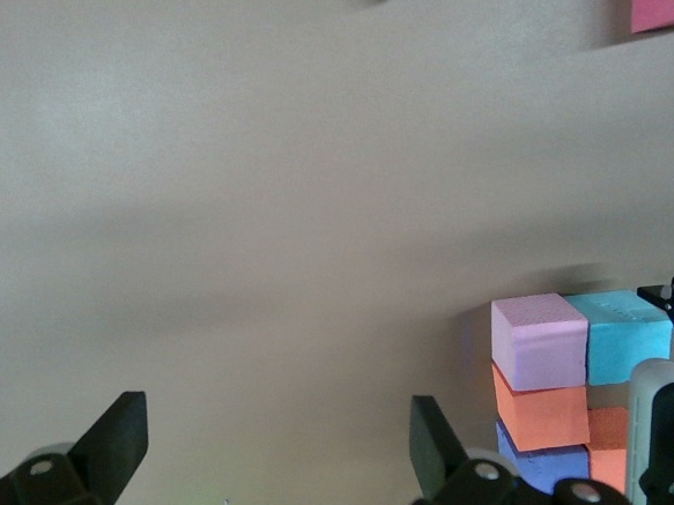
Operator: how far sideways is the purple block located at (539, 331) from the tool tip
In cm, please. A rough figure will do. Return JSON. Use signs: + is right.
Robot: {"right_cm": 20}
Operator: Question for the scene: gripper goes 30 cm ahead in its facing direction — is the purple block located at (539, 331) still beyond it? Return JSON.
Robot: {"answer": false}
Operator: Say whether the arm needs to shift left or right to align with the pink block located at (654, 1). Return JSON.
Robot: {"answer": "right"}
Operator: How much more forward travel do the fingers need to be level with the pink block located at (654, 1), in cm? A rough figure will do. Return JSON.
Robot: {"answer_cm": 18}
